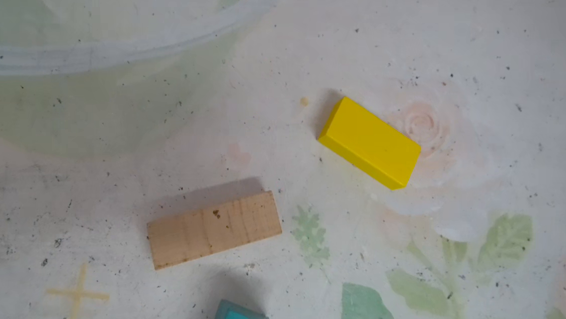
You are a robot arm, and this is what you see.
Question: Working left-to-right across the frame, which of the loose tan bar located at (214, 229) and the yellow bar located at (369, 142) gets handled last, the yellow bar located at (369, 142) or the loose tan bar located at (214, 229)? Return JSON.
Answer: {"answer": "the yellow bar"}

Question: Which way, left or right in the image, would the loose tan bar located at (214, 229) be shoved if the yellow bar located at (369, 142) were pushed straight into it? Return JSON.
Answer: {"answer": "left"}

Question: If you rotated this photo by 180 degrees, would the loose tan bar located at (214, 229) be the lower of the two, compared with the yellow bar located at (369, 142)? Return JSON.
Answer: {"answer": "no"}

